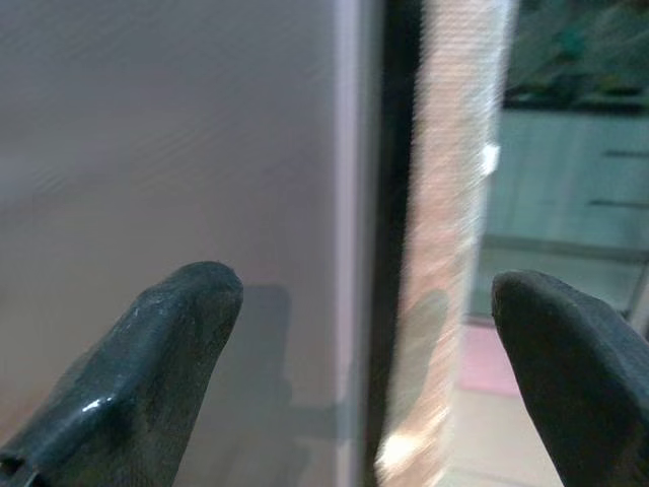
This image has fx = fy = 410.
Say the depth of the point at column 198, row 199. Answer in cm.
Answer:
14.5 cm
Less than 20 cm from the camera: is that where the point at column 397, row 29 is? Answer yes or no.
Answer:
Yes
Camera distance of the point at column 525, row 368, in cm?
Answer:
8.5 cm
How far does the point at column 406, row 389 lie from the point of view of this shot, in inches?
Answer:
6.8 in
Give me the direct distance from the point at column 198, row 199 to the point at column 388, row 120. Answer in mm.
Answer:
71 mm
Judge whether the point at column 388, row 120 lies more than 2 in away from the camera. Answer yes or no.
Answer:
Yes
